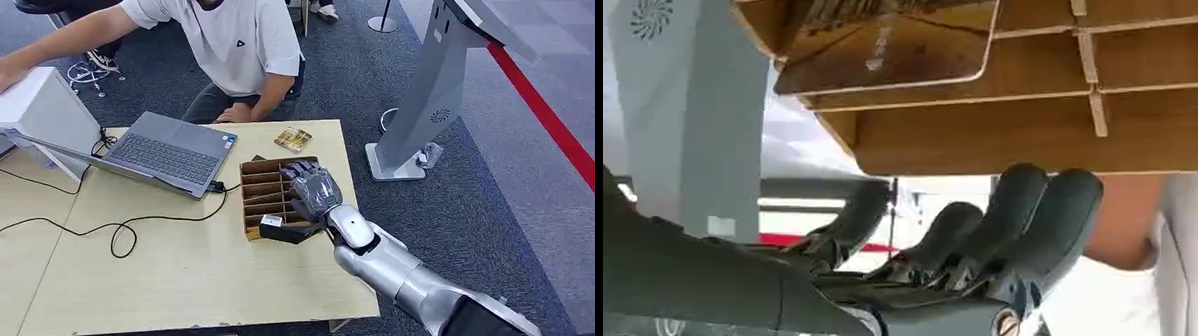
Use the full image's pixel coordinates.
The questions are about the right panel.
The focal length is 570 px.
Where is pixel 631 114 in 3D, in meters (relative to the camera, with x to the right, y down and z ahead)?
(-0.562, -0.115, 1.260)

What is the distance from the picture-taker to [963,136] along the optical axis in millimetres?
220

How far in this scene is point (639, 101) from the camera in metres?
1.263

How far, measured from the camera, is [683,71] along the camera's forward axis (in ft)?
4.145

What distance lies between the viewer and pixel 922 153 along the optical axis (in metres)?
0.224

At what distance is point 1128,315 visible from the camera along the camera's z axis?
665 millimetres

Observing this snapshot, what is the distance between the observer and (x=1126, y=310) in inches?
26.17

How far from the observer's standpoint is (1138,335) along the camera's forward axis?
665 mm

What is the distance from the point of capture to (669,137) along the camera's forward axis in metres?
1.233

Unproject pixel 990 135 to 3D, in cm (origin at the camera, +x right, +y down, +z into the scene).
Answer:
(3.5, -1.3, 21.5)
